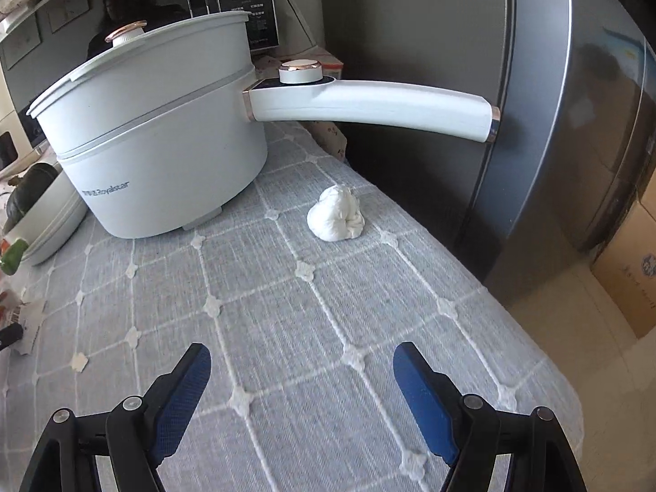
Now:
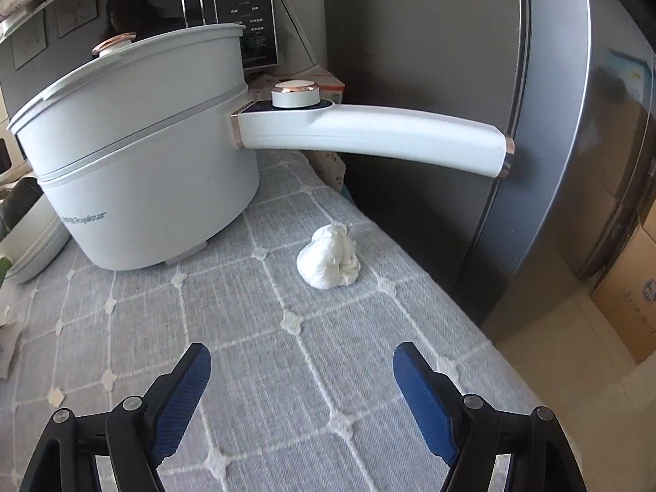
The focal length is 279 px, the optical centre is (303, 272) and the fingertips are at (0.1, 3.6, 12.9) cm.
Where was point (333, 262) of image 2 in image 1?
[341, 216]
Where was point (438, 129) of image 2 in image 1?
[430, 99]
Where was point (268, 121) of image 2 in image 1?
[277, 96]
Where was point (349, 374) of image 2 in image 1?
[359, 313]
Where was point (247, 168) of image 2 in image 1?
[257, 140]
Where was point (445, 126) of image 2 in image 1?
[436, 97]
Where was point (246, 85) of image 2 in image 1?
[253, 65]
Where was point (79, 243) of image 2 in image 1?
[97, 217]
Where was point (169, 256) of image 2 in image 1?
[186, 222]
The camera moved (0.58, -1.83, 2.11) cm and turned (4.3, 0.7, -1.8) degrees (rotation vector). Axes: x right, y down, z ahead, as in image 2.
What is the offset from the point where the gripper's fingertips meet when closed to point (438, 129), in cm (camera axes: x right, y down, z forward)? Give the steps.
Same point in image 1: (430, 99)
Lens distortion: too large to triangulate
Estimated depth ≈ 15.1 cm
Right of the camera ≈ 9.0 cm
Down from the camera ≈ -9.5 cm
From the fingertips = (right, down, depth) - fingertips = (9.0, -9.5, 15.1) - (0.1, 3.6, 12.9) = (8.9, -13.1, 2.2) cm
If I closed now, would that point be between the fingertips? no
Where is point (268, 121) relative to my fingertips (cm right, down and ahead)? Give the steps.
Same point in image 1: (277, 96)
Lens distortion: significant, but it mostly cancels in the depth
With the camera's turn undone = (277, 96) rotated by (-4.3, -0.7, 1.8) degrees = (280, 123)
Shift in x = 280 - 268 = 12 px
Pixels from centre = 280 - 303 = -23 px
Depth = (focal length * move right - pixels from centre * move ahead) / shift = (279 * 0.58 - (-23) * 2.11) / 12 = (161.82 - (-48.53)) / 12 = 210.35 / 12 = 17.5 cm
Right of the camera ≈ -2.4 cm
Down from the camera ≈ -10.6 cm
From the fingertips = (right, down, depth) - fingertips = (-2.4, -10.6, 17.5) - (0.1, 3.6, 12.9) = (-2.5, -14.2, 4.6) cm
If I closed now, would that point be between the fingertips? no
